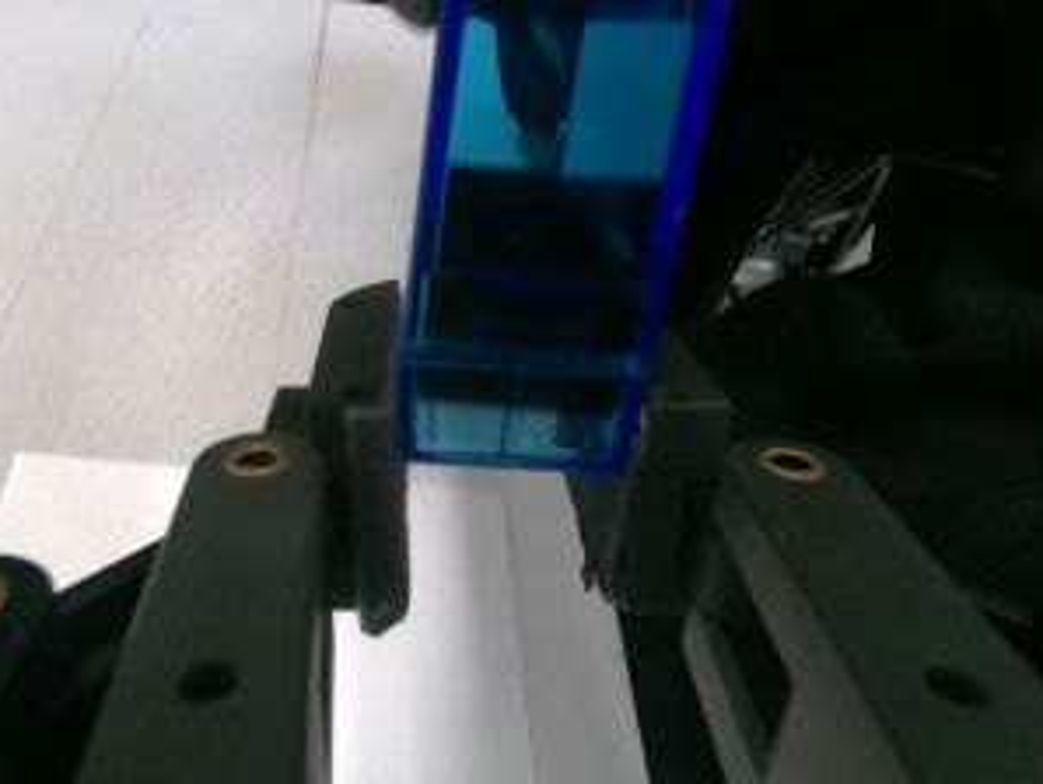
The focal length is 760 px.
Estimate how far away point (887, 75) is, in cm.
31.0
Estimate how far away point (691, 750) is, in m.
0.214
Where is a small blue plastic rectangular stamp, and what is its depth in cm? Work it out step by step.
Position in the image: (572, 89)
Edges: (421, 212), (678, 242)
Size in the image = √((678 − 421)² + (242 − 212)²) = 259 px
Physical size ≈ 2.9 cm
Depth = focal length × physical size ÷ size in the image = 760 × 2.9 ÷ 259 = 8.5 cm
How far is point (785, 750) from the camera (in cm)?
6.2
